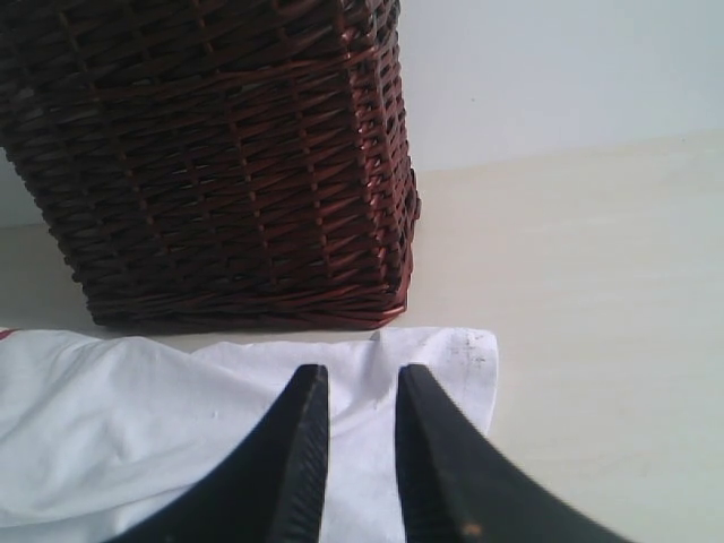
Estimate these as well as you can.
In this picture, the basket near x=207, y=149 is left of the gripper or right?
left
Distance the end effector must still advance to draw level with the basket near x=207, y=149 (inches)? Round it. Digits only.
11
